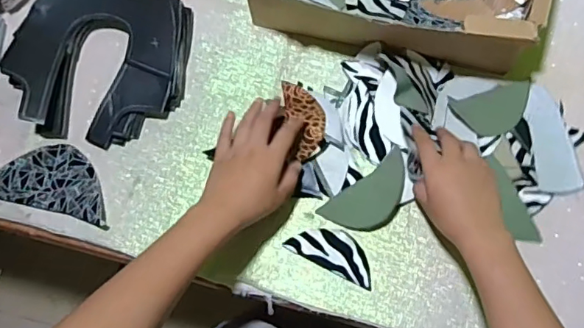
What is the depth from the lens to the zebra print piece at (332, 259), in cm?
56.1
